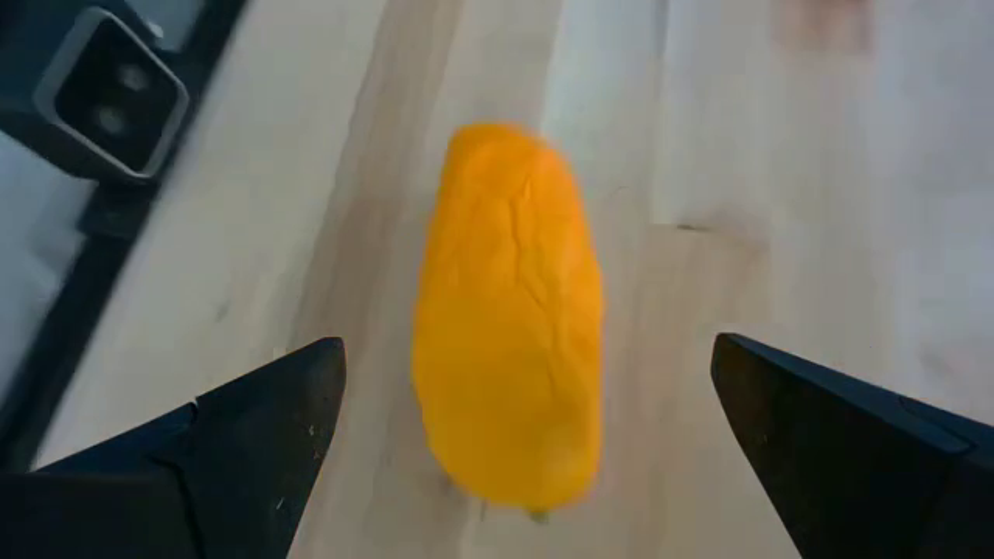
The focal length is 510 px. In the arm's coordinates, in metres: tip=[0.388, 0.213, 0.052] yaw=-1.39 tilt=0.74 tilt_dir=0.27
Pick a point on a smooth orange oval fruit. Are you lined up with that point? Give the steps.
Smooth orange oval fruit: at (510, 317)
Going straight down, the gripper lands at: (542, 373)
Gap right in the image ≈ -0.007 m
Gap up in the image ≈ 0.013 m
Image right, in the arm's axes = (cos(yaw), sin(yaw)) = (cos(-1.39), sin(-1.39)) = (0.180, -0.984)
Image up, in the arm's axes = (-sin(yaw), cos(yaw)) = (0.984, 0.180)
Move = gap right * image right + gap up * image up = -0.007 * (0.180, -0.984) + 0.013 * (0.984, 0.180) = (0.012, 0.009) m
Target = tip + move = (0.388, 0.213) + (0.012, 0.009) = (0.400, 0.222) m
Length of the move = sqrt(0.012^2 + 0.009^2) = 0.015 m
Lined up (within 0.02 m)? 0.015 < 0.02, so yes
